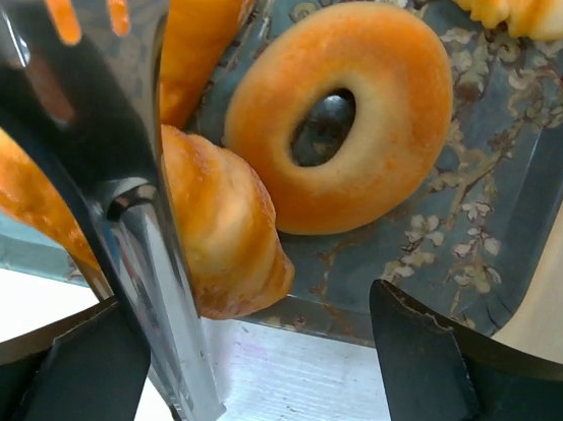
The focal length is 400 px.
> left or right to line up w/ the donut at x=370, y=50?
right
> Is the tray at x=460, y=246 leftward or rightward of the gripper?
right
> Question for the scene: gripper goes 13 centimetres ahead in its facing direction — is the donut at x=370, y=50 still beyond it?
no
> Figure out the distance from the fingertips to the orange pastry at x=240, y=268. (in centimetres) Round it.
2
> Approach-axis distance from fingertips to the tray at x=460, y=246, please. (in centimetres) Round it.
4
